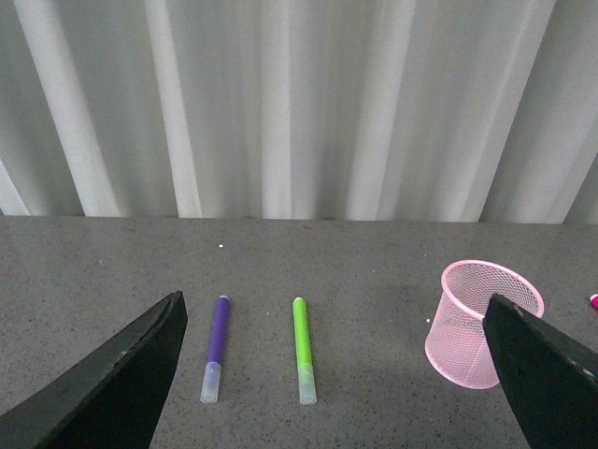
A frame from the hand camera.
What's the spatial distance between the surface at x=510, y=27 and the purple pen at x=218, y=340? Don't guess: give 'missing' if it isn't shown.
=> 54.0 centimeters
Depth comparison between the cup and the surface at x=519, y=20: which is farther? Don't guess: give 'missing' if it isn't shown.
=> the surface at x=519, y=20
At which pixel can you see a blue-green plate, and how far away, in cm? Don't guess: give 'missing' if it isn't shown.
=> missing
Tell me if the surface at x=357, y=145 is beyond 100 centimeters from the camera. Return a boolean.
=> false
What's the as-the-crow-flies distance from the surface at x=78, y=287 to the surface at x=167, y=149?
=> 24.2 centimeters
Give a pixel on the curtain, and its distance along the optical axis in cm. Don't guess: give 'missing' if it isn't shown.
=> x=299, y=104, 52.8 centimeters
